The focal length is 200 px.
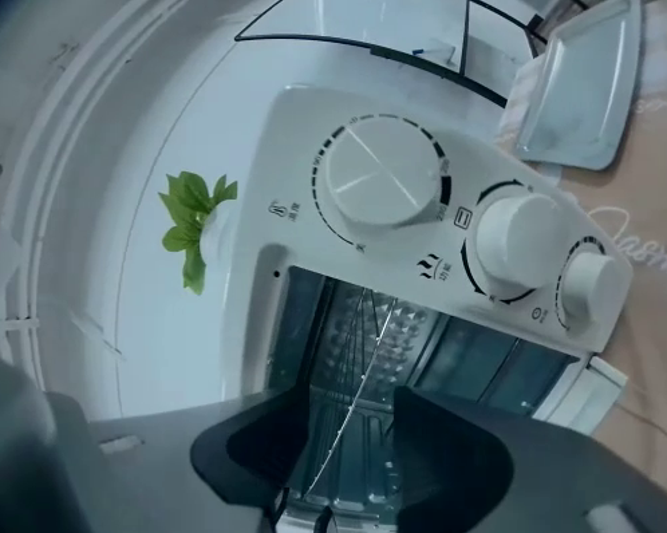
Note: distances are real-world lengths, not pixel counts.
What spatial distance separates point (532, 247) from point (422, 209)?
4.6cm

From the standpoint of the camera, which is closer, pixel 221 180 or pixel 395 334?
pixel 221 180

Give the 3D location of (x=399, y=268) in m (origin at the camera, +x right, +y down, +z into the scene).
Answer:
(0.026, 0.000, 0.077)

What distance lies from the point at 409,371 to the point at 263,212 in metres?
0.389

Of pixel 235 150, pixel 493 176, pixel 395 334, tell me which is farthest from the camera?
pixel 235 150

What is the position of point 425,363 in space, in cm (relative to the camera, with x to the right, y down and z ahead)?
(16.5, 17.5, 31.8)

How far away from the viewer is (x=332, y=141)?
0.072 m

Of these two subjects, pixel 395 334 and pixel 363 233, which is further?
pixel 395 334

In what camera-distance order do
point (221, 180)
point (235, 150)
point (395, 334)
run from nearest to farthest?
point (221, 180) < point (395, 334) < point (235, 150)

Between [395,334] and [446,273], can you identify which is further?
[395,334]

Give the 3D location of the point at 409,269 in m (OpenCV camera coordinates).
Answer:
(0.030, 0.001, 0.076)

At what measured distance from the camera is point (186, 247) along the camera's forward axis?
133 mm

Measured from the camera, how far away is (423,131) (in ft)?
0.221

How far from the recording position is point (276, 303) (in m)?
0.095

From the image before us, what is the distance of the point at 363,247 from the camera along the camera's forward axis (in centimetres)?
7.7

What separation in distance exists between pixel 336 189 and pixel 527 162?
37.2cm

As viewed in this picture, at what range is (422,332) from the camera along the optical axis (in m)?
0.336

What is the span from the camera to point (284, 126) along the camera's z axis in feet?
0.243

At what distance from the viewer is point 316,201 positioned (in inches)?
3.03

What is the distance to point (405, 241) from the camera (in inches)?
2.93

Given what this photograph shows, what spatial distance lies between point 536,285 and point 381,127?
0.083 m

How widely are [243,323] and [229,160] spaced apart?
566mm

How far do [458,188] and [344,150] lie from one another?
0.045 metres
